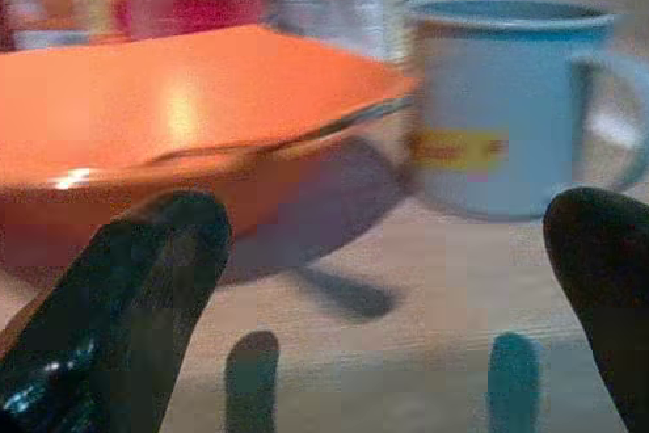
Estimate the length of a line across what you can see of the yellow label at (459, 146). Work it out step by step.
Actual size ≈ 1.7 cm
Endpoints: (459, 130), (459, 171)
Apparent size = 171 - 130 = 41 px
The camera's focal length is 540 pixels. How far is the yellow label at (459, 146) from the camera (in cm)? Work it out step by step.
Depth = focal length × actual size / apparent size = 540 × 1.7 / 41 = 22.4 cm
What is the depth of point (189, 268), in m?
0.084
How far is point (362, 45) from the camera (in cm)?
47.1
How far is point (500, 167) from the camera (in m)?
0.205
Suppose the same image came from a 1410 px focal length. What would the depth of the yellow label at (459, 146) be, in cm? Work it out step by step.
Depth = focal length × actual size / apparent size = 1410 × 1.7 / 41 = 58.5 cm
